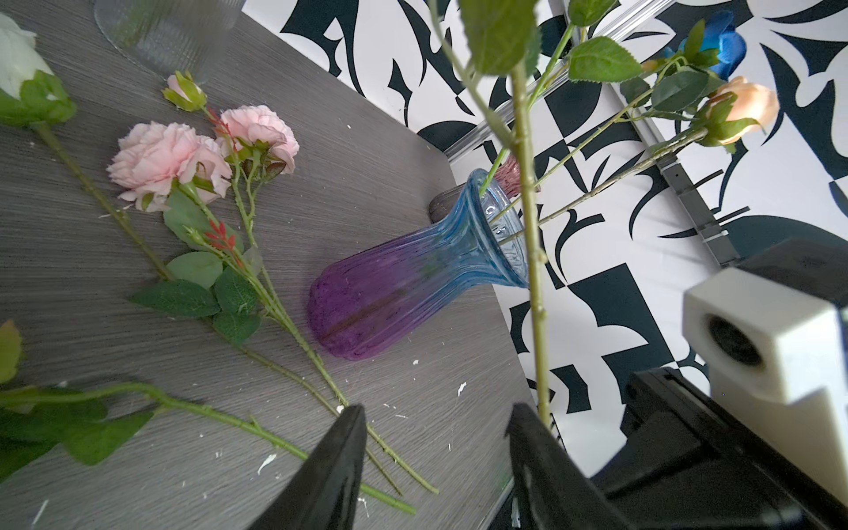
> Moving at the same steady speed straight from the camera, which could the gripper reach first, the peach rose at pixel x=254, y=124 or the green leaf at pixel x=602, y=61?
The green leaf
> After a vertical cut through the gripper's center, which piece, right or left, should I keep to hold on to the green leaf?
Right
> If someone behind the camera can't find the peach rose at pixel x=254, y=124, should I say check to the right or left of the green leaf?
Left
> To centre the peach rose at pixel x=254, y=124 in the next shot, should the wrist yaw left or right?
Left
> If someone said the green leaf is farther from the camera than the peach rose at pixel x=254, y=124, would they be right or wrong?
Wrong
